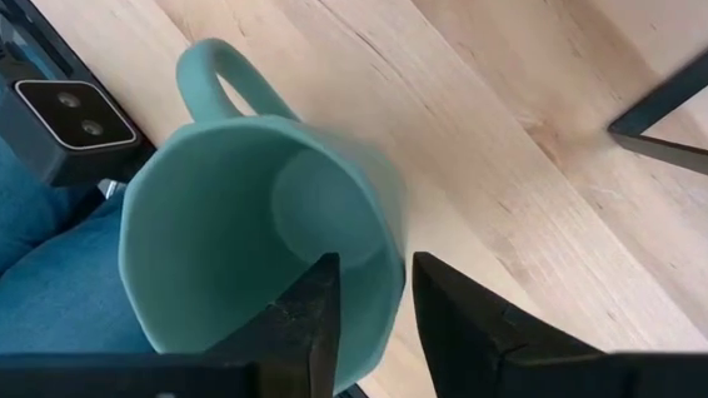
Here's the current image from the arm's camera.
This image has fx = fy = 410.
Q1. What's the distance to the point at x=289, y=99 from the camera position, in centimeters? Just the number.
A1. 19.5

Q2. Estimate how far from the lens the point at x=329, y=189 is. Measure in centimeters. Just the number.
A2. 19.0

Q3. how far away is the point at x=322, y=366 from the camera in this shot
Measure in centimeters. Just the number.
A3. 7.0

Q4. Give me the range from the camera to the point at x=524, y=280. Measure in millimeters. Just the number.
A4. 183

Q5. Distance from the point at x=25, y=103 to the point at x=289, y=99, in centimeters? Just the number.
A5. 11.4

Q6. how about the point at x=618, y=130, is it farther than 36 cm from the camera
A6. No

